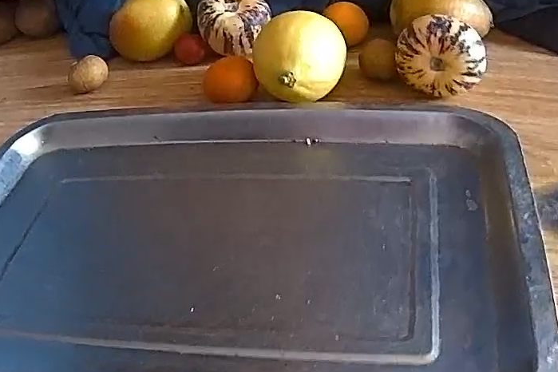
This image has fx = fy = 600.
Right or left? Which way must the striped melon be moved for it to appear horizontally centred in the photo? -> Left.
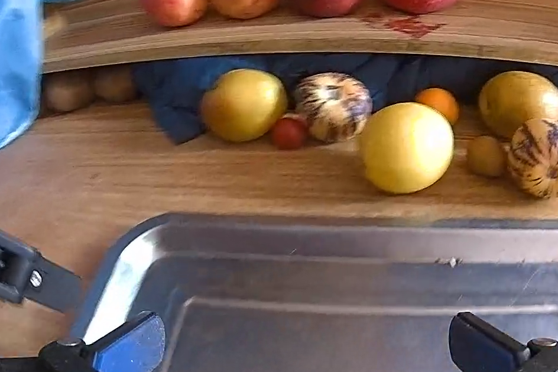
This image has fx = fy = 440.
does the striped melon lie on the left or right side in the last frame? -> Right.
